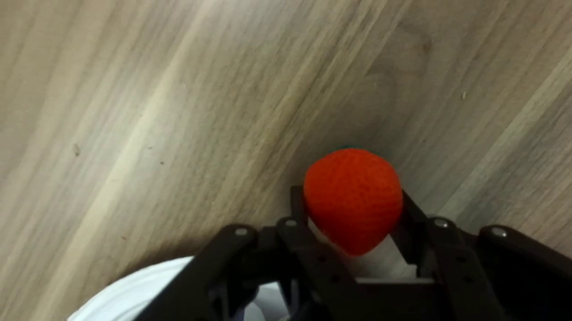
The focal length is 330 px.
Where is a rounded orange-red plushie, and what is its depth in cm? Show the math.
Pixel: (352, 187)
Opposite edges: (318, 160), (389, 231)
Span in the image = √((389 − 318)² + (231 − 160)²) = 100 px
Physical span ≈ 4.5 cm
Distance = focal length × physical span / span in the image = 330 × 4.5 / 100 = 14.8 cm
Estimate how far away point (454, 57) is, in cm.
15.5
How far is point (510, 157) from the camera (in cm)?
17.0
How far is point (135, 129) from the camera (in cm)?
16.0
